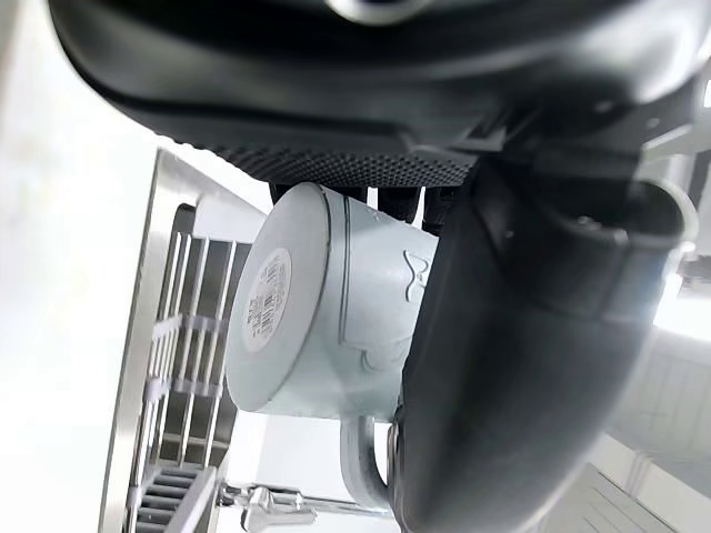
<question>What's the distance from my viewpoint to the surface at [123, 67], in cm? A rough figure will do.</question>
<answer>About 4 centimeters</answer>
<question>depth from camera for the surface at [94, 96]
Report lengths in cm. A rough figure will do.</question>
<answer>About 12 centimeters</answer>
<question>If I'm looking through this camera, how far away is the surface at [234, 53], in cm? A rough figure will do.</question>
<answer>About 4 centimeters</answer>
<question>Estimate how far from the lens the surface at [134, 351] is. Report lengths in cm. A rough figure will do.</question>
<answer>About 18 centimeters</answer>
